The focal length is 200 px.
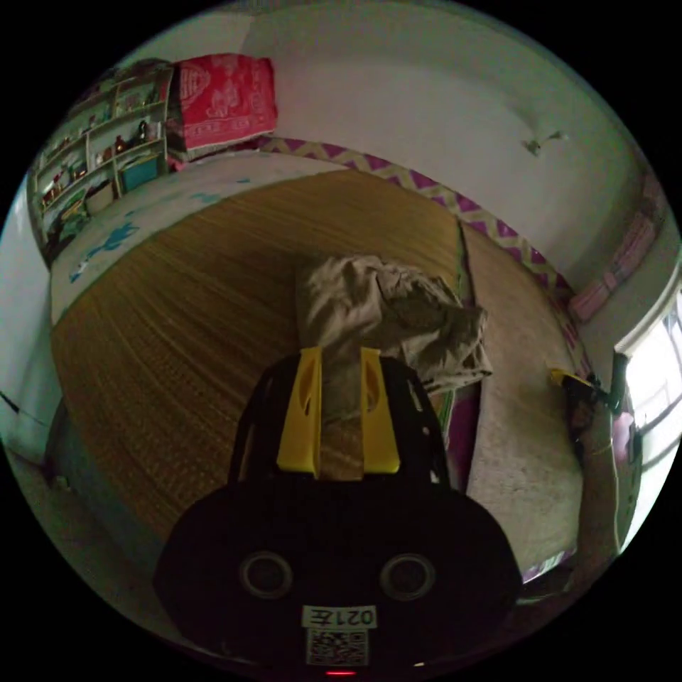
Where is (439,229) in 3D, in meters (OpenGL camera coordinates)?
(0.479, 0.611, -0.860)

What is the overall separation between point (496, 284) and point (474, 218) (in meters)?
0.95

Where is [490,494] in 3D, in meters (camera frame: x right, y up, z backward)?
(0.283, -0.290, -0.264)

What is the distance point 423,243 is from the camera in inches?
27.45

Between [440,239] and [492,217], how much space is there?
3.329ft

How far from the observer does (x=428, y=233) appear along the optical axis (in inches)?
30.42

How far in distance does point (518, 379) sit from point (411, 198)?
1.25m

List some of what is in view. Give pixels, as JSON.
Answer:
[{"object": "pale wall", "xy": [426, 99]}, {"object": "bright window", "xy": [656, 376]}, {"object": "wide bed", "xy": [177, 298]}, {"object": "khaki pants", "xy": [383, 312]}]

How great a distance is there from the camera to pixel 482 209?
1.15 meters

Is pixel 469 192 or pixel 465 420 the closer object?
pixel 465 420

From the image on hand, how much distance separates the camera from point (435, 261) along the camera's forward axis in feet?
2.11

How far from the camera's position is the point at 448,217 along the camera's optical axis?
1087mm

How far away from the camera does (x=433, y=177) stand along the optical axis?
112.2cm

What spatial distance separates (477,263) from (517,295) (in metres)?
0.29

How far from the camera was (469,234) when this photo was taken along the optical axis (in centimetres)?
105.6

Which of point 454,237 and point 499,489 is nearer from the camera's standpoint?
point 499,489

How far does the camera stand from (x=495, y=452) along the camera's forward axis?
1.028 feet
